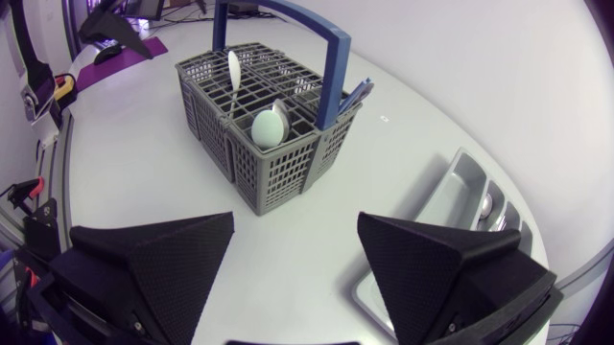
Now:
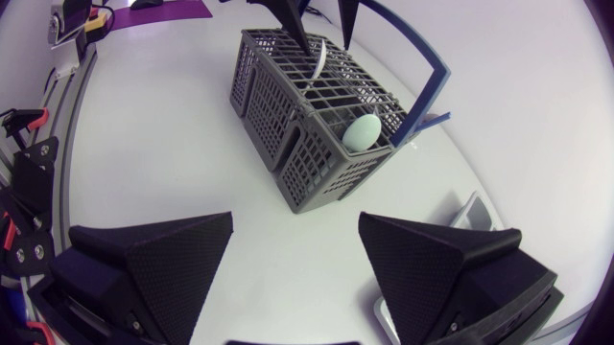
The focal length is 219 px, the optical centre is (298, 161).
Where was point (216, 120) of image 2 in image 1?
[179, 148]
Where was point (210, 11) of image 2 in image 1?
[165, 46]
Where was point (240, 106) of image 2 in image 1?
[195, 131]
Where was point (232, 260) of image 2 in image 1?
hidden
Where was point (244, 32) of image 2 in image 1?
[177, 66]
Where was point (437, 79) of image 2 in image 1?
[334, 50]
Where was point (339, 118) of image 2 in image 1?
hidden
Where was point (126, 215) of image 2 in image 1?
hidden
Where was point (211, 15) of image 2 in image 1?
[167, 50]
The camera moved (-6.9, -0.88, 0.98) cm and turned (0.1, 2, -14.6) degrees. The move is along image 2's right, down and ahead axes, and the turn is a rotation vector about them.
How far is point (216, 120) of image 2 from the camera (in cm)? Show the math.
Same point in image 1: (179, 148)
Lens distortion: too large to triangulate
Depth ~ 29.1 cm
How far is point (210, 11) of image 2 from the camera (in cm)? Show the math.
Same point in image 1: (165, 46)
Lens distortion: too large to triangulate
Depth ~ 54.3 cm
